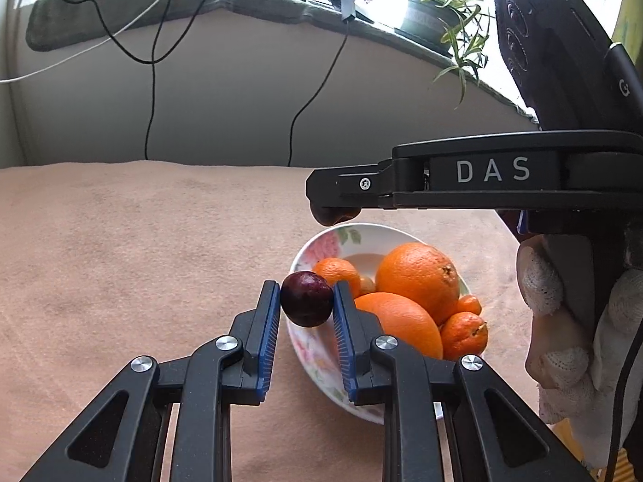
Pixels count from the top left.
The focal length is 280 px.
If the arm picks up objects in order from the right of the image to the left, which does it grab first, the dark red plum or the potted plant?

The potted plant.

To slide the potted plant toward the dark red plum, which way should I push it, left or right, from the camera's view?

Left.

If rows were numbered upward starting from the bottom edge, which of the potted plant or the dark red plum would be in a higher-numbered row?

The potted plant.

